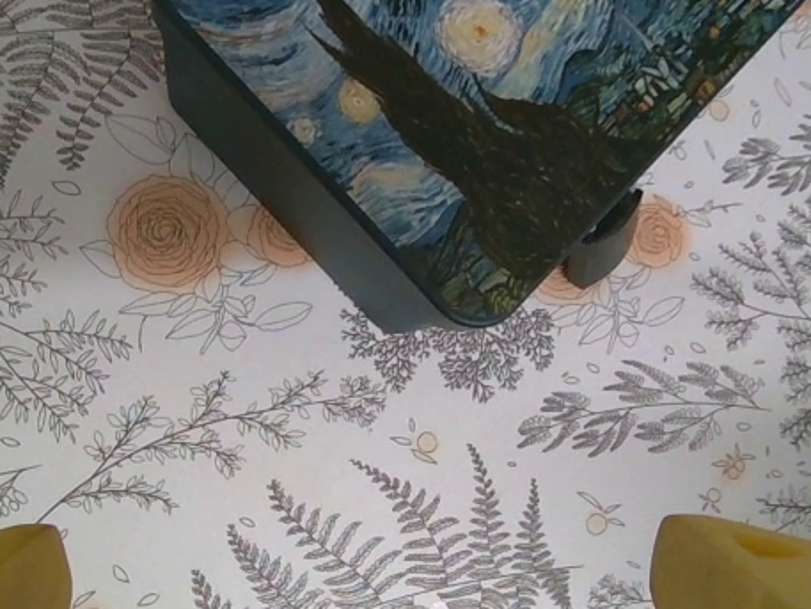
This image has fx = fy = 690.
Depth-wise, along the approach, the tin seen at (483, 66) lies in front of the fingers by 12 centimeters.
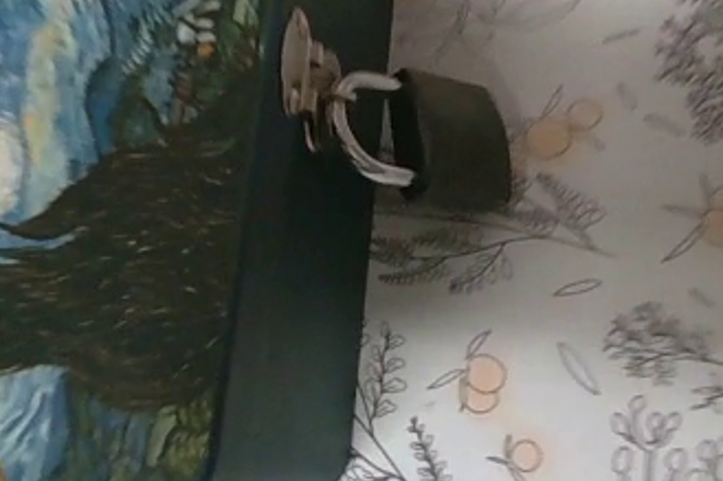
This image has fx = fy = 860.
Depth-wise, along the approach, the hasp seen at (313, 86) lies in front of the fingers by 9 centimeters.
